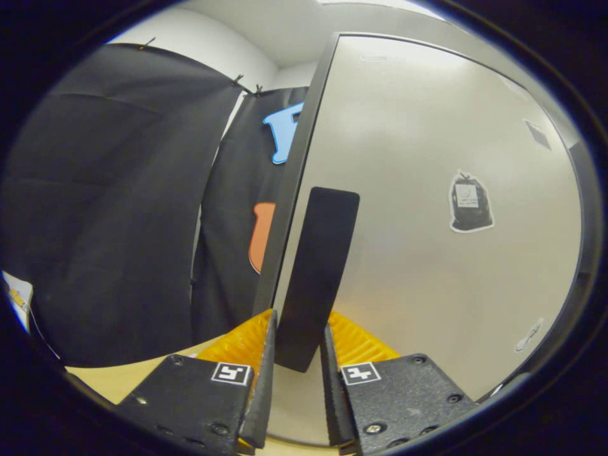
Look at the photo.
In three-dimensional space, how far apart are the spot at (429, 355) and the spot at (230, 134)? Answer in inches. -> 36.4 inches.
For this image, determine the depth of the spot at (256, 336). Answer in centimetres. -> 9.4 centimetres.
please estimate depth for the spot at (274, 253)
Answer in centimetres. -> 15.6 centimetres.
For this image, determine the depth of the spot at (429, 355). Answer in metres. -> 0.109 metres.
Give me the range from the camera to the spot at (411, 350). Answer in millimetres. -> 114 millimetres.
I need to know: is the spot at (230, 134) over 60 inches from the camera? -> No.
